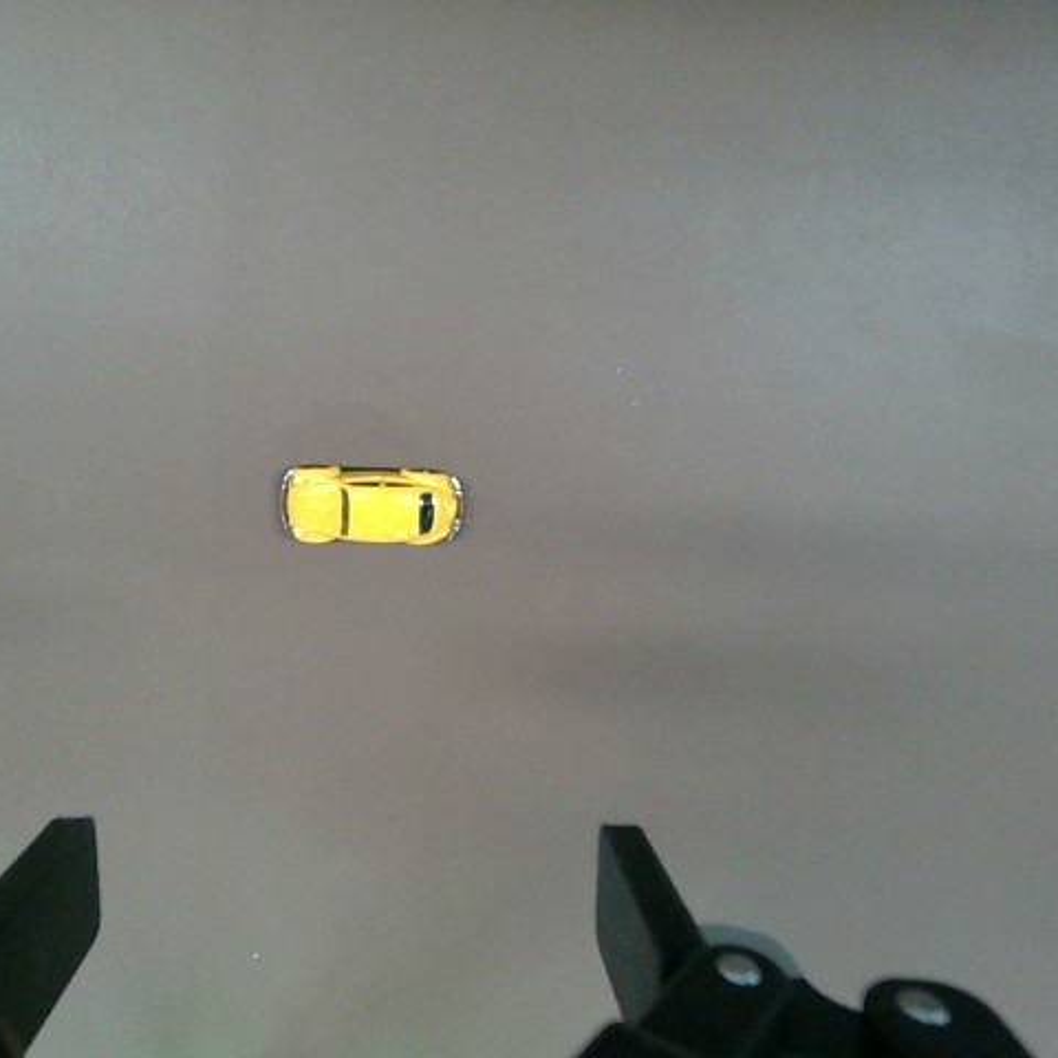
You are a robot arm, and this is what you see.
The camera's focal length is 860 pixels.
### How wide is the car @ 369,508 from the gripper's point of view? Answer in a sentence.
I'd put it at 0.045 m.

### How long is the car @ 369,508 in actual size? Tell me briefly.
Around 0.110 m long.

### Work out how far the car @ 369,508 is from the camera's viewpoint. Tell me briefly.
Approximately 0.510 m.

